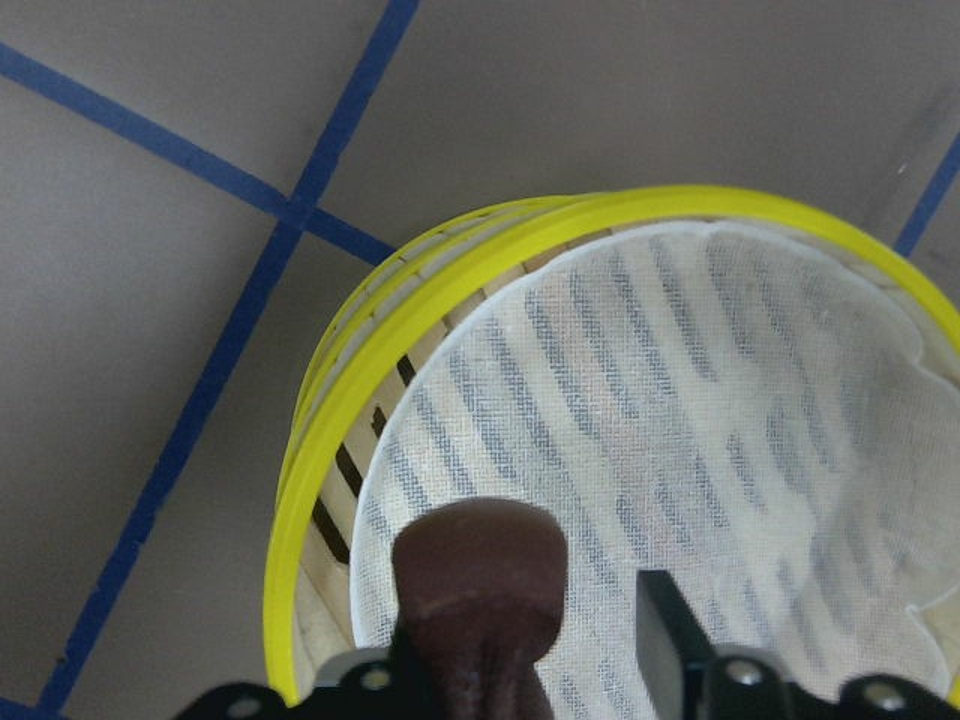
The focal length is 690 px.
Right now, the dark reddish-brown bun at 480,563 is 48 mm from the gripper tips.
